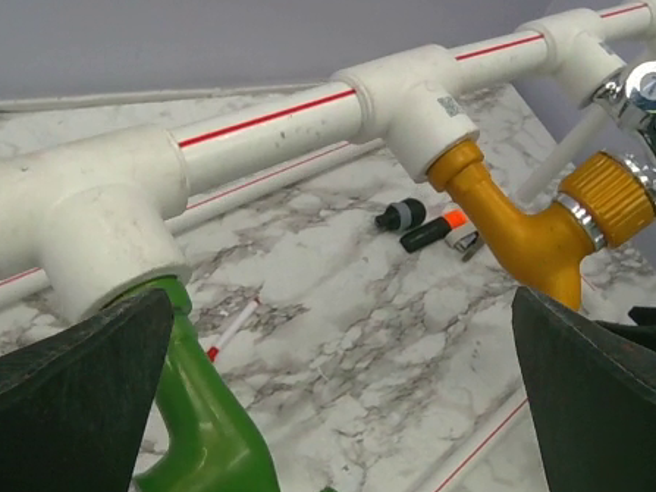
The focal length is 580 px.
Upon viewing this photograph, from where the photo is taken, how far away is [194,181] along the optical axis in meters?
0.203

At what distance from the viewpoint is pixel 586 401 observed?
9.7 centimetres

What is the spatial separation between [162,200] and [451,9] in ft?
2.559

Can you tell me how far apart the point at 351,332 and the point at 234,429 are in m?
0.474

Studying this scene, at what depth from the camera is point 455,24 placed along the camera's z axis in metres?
0.881

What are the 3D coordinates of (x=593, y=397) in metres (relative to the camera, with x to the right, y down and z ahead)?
(0.044, 0.025, 0.094)

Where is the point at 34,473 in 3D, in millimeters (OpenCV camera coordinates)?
(-46, 36, 94)

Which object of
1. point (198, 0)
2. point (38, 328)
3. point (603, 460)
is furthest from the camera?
point (198, 0)

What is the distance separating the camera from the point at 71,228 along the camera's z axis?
16.8 cm

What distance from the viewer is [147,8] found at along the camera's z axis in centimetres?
64.3

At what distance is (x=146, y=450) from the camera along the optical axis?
51.1 centimetres

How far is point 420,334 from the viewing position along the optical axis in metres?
0.657

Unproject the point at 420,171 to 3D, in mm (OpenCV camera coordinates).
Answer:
(41, -33, 251)

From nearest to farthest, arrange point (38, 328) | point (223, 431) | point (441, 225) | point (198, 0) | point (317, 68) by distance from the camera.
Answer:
point (223, 431)
point (38, 328)
point (198, 0)
point (441, 225)
point (317, 68)

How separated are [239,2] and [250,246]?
293mm

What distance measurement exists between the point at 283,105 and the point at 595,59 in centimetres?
20.7

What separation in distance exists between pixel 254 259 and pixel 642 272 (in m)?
0.585

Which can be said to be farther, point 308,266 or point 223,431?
point 308,266

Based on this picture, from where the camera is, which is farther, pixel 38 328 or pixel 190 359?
pixel 38 328

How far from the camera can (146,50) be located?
0.693 meters

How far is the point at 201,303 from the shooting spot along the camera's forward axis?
601mm

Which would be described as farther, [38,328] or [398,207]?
[398,207]

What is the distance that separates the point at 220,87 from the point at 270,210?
0.695 ft
